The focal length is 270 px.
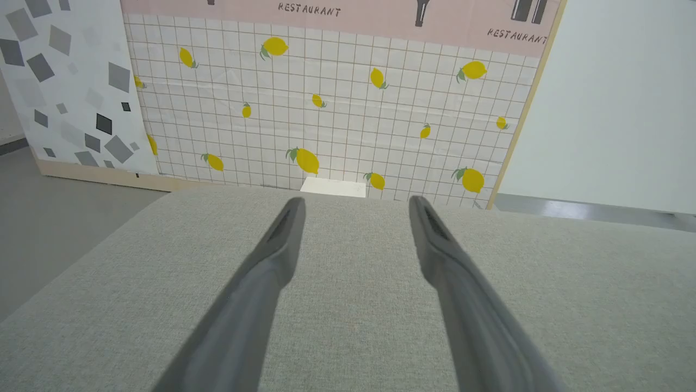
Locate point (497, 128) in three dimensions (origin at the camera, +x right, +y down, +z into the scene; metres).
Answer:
(0.487, -0.184, 0.845)

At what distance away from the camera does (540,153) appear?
1.058 m

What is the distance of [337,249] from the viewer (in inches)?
12.55

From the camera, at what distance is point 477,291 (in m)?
0.074

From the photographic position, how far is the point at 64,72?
860 mm

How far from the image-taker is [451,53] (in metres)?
0.764

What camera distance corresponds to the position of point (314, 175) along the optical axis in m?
0.975

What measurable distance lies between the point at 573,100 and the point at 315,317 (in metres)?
1.212

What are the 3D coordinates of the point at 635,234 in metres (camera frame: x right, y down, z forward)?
(0.482, 0.081, 0.418)

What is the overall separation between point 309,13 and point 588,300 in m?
0.844

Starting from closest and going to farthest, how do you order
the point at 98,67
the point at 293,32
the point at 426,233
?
the point at 426,233 → the point at 293,32 → the point at 98,67

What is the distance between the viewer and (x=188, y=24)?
77.1cm

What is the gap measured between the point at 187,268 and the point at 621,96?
1425 mm

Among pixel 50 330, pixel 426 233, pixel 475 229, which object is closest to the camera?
pixel 426 233

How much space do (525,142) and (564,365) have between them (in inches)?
40.80

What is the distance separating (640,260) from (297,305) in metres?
0.464

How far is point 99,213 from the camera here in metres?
0.938

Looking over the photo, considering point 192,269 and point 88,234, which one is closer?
point 192,269

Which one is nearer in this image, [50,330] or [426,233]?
[426,233]

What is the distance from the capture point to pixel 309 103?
85.6 cm

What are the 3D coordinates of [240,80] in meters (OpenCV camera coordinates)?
(-0.329, -0.332, 0.836)

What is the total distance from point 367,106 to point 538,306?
27.80 inches
